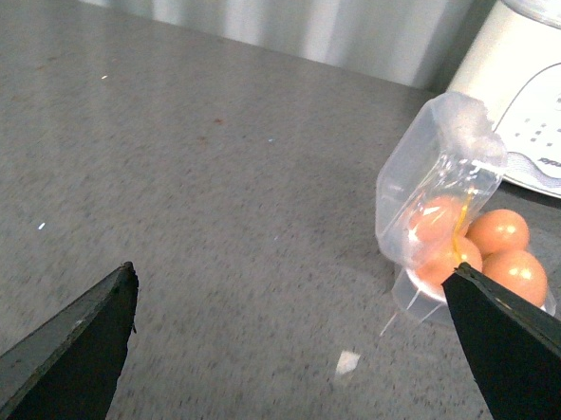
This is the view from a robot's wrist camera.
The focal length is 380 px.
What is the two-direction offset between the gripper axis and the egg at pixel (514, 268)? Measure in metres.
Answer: Move 0.161m right and 0.095m down.
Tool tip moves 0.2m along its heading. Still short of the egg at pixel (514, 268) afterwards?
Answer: No.
